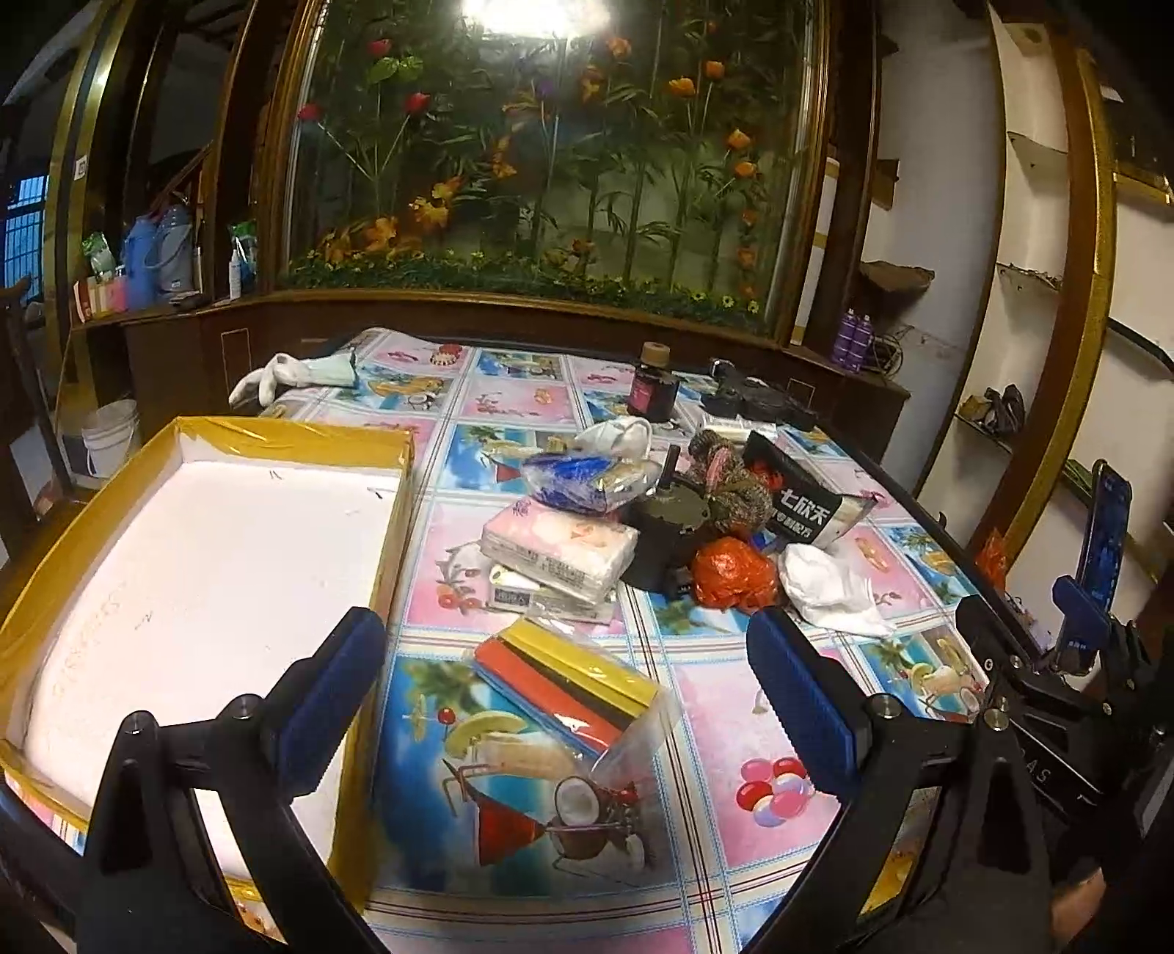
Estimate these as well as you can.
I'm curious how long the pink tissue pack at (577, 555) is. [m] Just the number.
0.078

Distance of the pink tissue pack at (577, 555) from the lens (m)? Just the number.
0.227

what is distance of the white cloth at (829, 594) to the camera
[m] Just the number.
0.261

